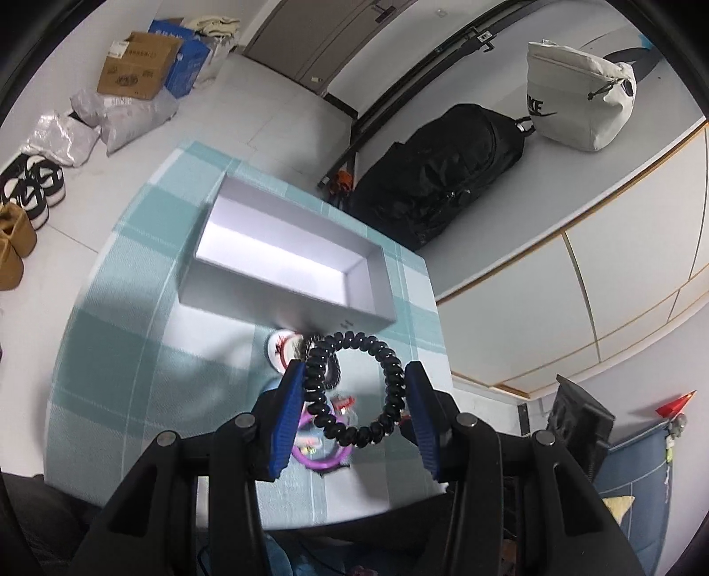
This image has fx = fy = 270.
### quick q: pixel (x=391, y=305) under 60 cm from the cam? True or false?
True

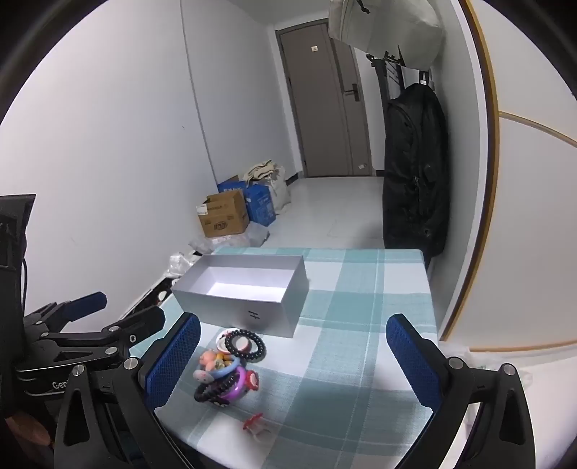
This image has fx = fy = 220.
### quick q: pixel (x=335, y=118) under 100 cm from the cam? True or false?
False

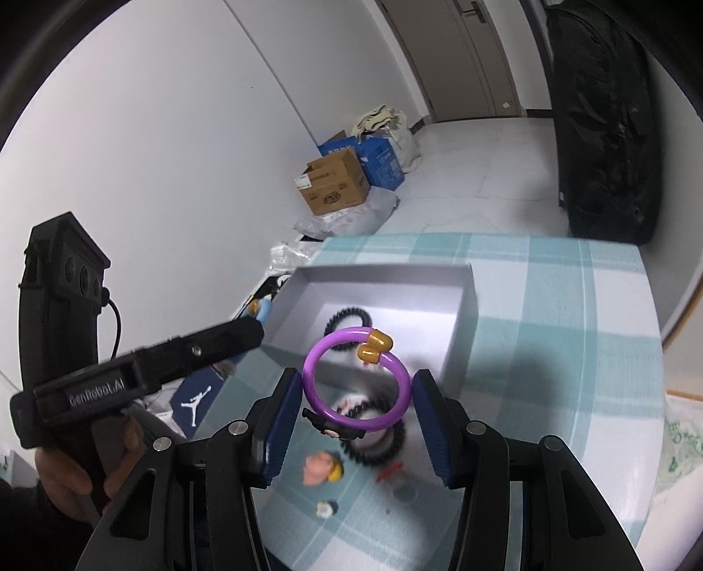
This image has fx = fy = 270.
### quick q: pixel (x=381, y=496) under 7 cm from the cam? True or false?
False

